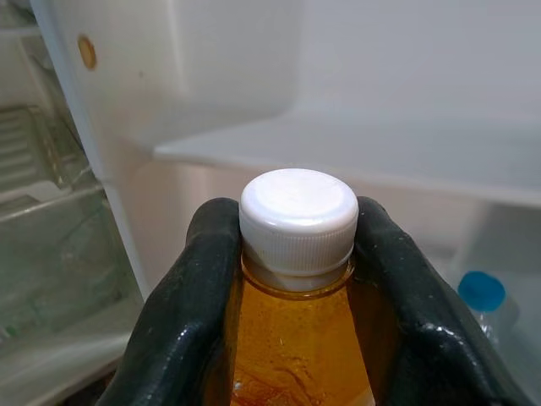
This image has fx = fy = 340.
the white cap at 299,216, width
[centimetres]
2.6 cm
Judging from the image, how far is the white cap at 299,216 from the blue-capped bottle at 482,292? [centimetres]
21.7 cm
